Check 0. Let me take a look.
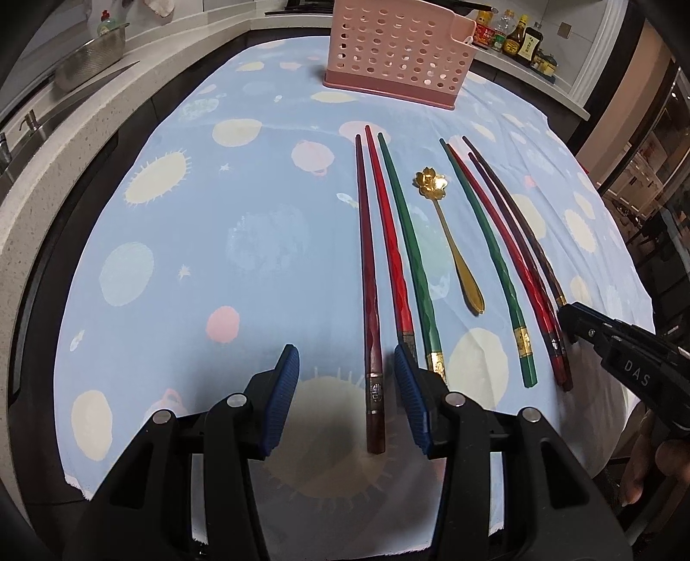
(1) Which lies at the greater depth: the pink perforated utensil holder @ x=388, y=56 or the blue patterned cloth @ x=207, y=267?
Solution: The pink perforated utensil holder.
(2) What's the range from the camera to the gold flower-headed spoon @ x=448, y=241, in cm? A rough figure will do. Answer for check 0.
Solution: 17 centimetres.
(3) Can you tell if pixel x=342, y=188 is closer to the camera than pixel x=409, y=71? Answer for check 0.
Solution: Yes.
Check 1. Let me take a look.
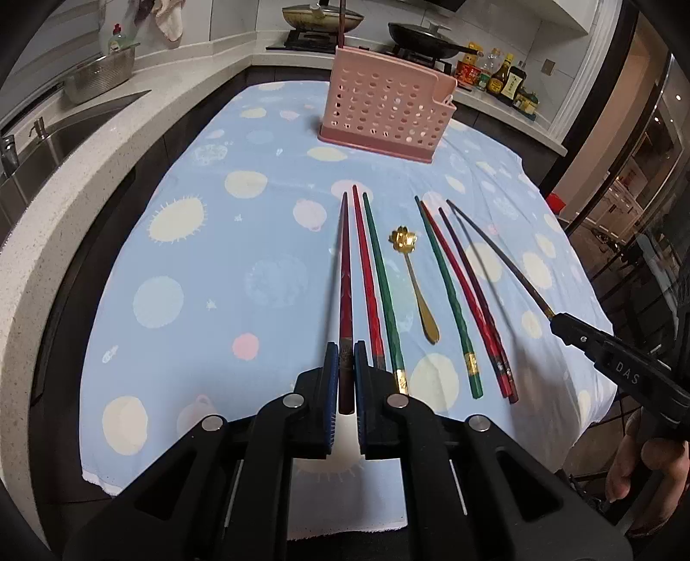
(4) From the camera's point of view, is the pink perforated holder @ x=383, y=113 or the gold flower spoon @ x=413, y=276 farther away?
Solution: The pink perforated holder.
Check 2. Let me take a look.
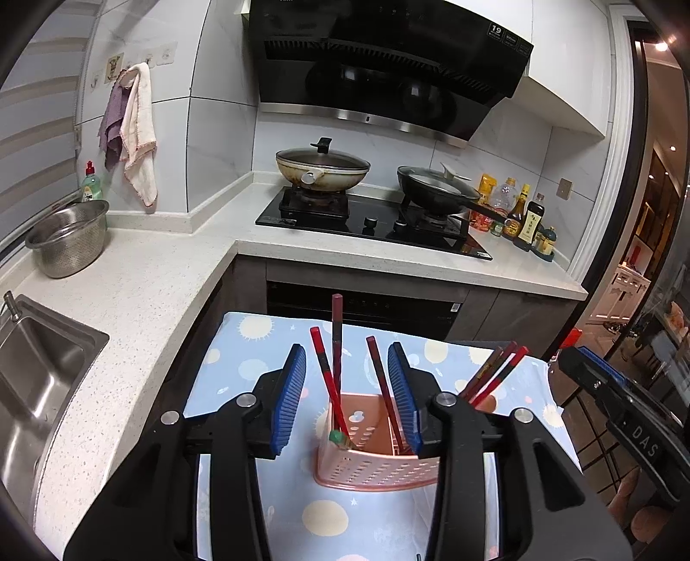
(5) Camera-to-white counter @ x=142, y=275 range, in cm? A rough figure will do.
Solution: 43 centimetres.
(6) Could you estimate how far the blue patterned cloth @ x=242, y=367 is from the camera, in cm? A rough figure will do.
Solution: 38 centimetres.
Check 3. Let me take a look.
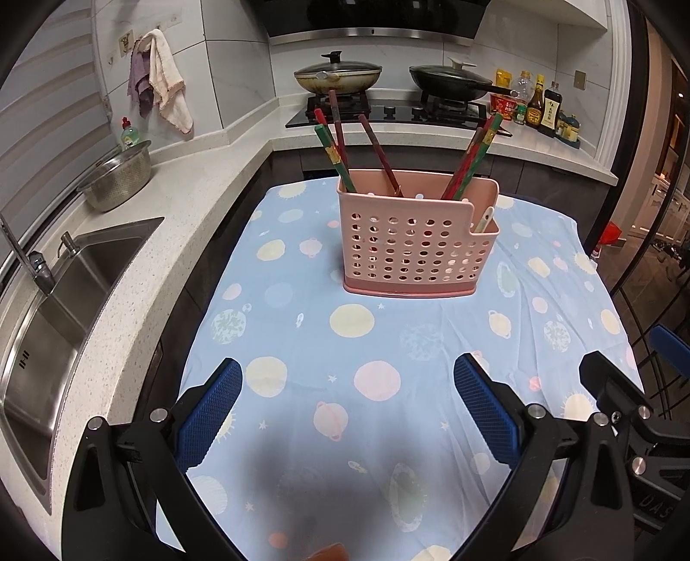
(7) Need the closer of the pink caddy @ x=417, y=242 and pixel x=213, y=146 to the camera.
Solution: The pink caddy @ x=417, y=242.
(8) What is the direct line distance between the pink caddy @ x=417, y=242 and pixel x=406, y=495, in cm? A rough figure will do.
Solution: 26 centimetres.
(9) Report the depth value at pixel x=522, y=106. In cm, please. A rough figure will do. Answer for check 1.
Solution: 87 centimetres.
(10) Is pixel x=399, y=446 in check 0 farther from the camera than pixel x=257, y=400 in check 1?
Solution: No.
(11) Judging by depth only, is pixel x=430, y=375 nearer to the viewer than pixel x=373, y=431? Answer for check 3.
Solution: No.
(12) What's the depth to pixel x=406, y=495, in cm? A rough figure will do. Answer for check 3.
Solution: 18 centimetres.
